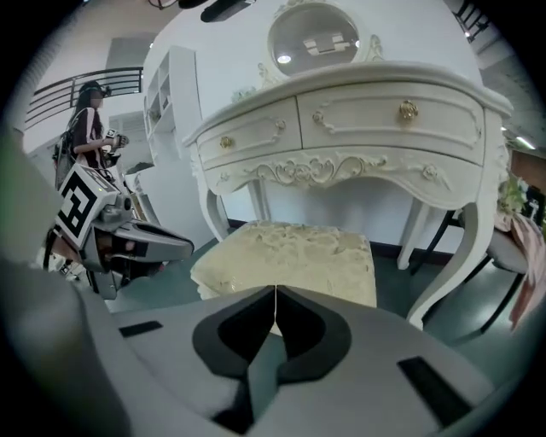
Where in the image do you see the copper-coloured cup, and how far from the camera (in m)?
copper-coloured cup not found
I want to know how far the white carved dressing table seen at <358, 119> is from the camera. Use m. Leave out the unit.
0.169
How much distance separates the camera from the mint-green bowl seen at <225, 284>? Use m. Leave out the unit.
not found
